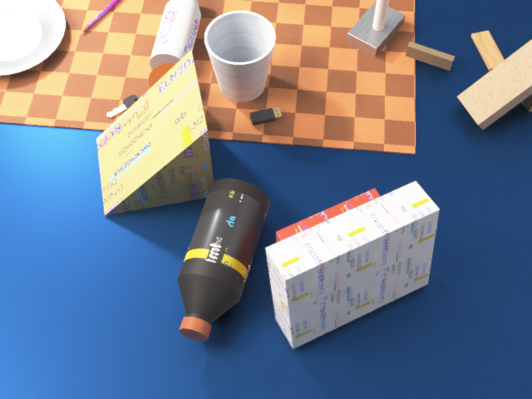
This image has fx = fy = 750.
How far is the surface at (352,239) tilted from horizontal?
About 10°

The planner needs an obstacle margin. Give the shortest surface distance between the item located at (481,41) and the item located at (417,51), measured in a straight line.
About 1.8 inches

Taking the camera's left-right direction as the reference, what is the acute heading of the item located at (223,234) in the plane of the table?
About 75°

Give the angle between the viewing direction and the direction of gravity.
About 30°

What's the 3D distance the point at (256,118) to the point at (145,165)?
About 6.4 inches

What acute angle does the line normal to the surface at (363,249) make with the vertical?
About 79°

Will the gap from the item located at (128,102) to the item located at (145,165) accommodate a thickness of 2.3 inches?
Nope

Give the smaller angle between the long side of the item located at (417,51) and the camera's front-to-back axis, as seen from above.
About 65°

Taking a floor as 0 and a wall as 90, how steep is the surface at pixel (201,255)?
About 21°

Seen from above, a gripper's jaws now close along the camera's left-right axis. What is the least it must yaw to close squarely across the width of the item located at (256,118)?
About 76°

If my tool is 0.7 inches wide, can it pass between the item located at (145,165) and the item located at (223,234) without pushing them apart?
Nope

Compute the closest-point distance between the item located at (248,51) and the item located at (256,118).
About 0.8 inches

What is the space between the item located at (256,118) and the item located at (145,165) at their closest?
About 2.4 inches

